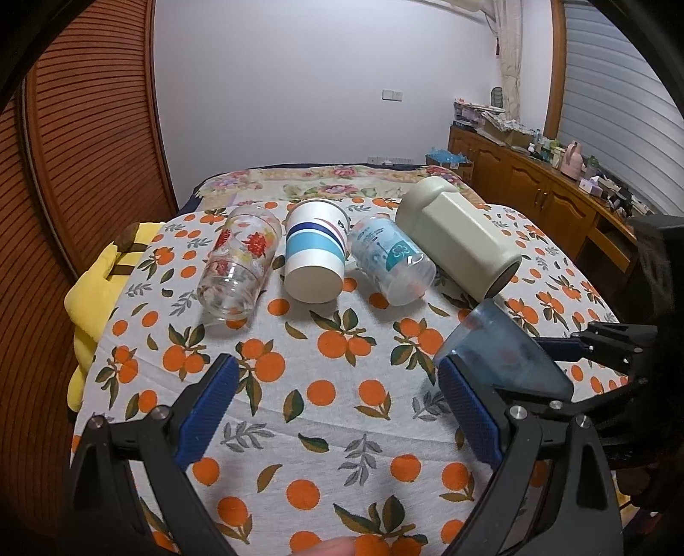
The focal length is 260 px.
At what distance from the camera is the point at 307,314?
0.776 ft

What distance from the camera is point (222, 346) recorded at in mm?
203

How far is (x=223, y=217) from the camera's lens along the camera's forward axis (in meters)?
0.367

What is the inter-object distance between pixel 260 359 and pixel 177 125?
7.417ft

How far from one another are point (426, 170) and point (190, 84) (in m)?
1.863

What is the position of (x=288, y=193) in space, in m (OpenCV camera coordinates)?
(-0.221, -0.387, 1.064)

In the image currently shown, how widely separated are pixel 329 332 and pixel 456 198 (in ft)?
0.636

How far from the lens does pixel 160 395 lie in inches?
6.31

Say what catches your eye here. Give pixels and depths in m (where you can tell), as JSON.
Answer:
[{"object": "flowered glass", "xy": [240, 265]}, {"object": "striped paper cup", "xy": [316, 256], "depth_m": 0.214}, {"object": "yellow cushion", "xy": [102, 278]}, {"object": "big cream tumbler", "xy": [462, 239], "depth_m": 0.232}, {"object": "blue cup", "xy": [505, 359], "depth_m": 0.136}, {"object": "clear plastic cup", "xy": [391, 265]}]

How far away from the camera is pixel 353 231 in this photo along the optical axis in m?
0.263

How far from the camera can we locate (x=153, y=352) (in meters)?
0.189

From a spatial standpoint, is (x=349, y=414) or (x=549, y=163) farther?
(x=549, y=163)

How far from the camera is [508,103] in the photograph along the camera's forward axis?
140.7cm

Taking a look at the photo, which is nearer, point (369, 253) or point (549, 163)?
point (369, 253)

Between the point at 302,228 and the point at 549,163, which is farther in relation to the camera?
the point at 549,163

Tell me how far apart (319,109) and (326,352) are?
2.082 meters

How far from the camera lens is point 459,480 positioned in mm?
127

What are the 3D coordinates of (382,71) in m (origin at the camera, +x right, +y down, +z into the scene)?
(0.332, -1.678, 1.553)
